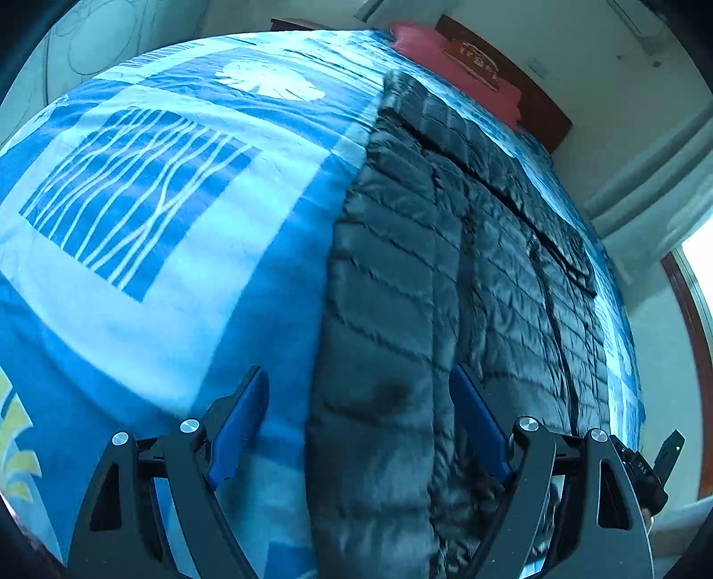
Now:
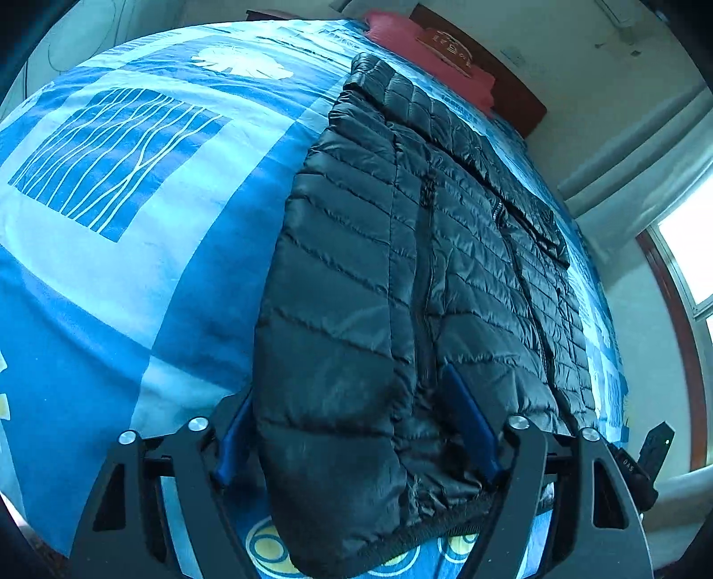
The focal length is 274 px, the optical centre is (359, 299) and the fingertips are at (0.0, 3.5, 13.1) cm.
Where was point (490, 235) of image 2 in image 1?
[526, 275]
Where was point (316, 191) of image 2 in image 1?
[358, 247]
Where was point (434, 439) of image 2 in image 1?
[465, 506]
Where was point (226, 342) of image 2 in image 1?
[267, 417]
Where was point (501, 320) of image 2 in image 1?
[534, 373]
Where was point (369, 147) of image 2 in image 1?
[409, 186]
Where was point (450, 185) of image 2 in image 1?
[489, 224]
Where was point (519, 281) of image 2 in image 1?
[551, 322]
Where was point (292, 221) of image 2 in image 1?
[336, 290]
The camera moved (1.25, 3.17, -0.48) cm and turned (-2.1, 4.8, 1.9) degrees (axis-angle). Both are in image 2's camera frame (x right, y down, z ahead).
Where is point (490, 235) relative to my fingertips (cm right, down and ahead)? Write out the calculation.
In image 1: (526, 275)
Lens distortion: too large to triangulate
Estimated depth ~ 27.9 cm
Right of the camera ~ 14.8 cm
Down from the camera ~ -7.2 cm
Offset = (right, down, depth) - fingertips = (14.8, -7.2, 27.9) - (0.0, 3.5, 13.1) = (14.8, -10.7, 14.8) cm
If I closed now, would that point be between the fingertips? no
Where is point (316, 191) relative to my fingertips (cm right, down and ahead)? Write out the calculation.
In image 1: (358, 247)
Lens distortion: too large to triangulate
Estimated depth ~ 16.2 cm
Right of the camera ~ -2.7 cm
Down from the camera ~ -6.8 cm
Offset = (right, down, depth) - fingertips = (-2.7, -6.8, 16.2) - (0.0, 3.5, 13.1) = (-2.7, -10.3, 3.1) cm
If I closed now, would that point be between the fingertips? no
